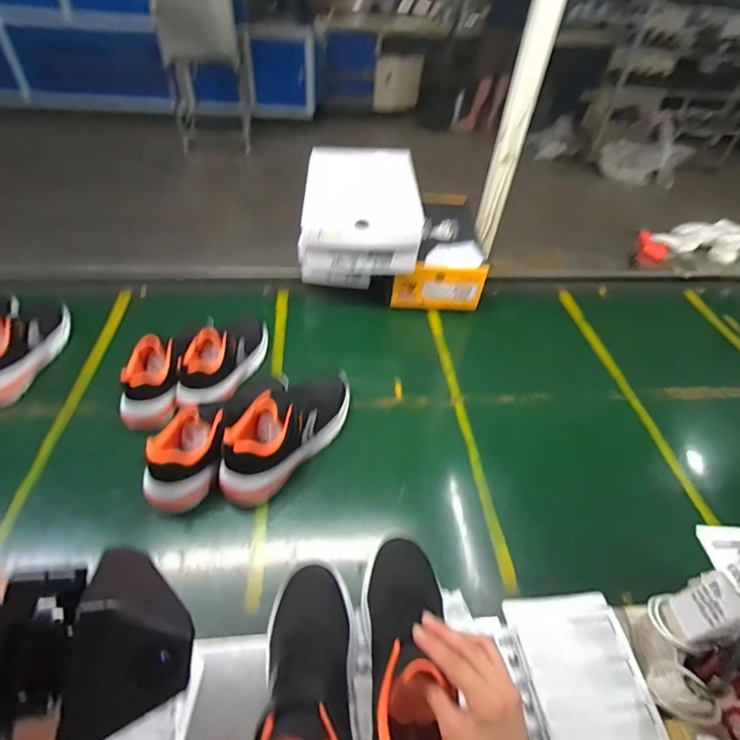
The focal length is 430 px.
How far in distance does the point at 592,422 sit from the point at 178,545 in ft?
2.42

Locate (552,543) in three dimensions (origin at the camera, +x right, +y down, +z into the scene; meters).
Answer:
(0.330, 0.314, 0.784)

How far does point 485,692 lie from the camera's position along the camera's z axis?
36.4 centimetres

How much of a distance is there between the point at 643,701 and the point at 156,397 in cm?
77.9

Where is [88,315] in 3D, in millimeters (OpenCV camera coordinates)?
(-600, -116, 923)

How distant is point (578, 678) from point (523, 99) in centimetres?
94.7

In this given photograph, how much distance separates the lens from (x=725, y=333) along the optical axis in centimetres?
105.0

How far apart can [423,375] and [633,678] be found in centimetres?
65.2

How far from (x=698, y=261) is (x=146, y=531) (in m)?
1.51

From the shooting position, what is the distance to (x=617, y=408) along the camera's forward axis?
80.2 centimetres

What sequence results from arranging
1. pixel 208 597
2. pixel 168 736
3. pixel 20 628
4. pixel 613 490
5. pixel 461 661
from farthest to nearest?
pixel 613 490
pixel 208 597
pixel 168 736
pixel 461 661
pixel 20 628

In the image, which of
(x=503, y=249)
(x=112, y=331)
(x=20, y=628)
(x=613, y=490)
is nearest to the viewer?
(x=20, y=628)

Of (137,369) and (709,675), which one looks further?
(137,369)

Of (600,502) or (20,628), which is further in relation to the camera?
(600,502)

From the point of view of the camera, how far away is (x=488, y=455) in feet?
2.72

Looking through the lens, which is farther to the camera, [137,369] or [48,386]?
[48,386]

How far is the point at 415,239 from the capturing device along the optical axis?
0.83 meters

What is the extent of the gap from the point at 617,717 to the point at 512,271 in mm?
899

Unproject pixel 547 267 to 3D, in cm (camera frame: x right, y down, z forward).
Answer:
(46.5, -26.8, 113.8)

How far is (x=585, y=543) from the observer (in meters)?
0.77

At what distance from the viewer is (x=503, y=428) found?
0.83 m

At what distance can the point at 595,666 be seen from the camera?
0.49 meters

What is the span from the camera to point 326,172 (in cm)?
90.6
